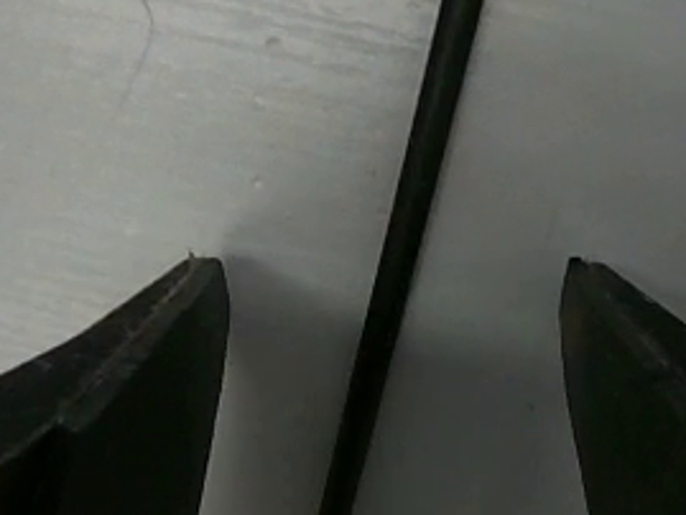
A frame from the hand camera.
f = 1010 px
Q1. Find the distance between pixel (123, 452) and the camera. Give it in cm. No need to be exact. Leave out the unit.
A1. 10

Q2. What's the distance to pixel (598, 95) from the camera position in cm? No need to be exact. Leave out the unit.
A2. 14

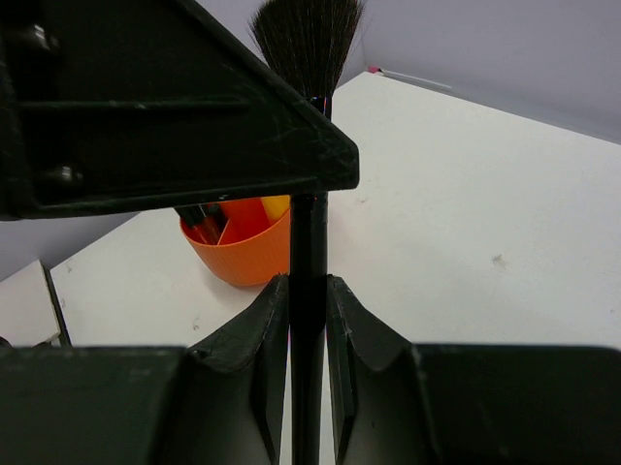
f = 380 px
Q3. Find the distance between pixel (236, 274) and the camera. Give it in cm. No need to be exact. Leave out the unit.
A3. 44

Q4. What's the distance to pixel (131, 202) from the camera position in cm? No need to be exact. Leave out the unit.
A4. 10

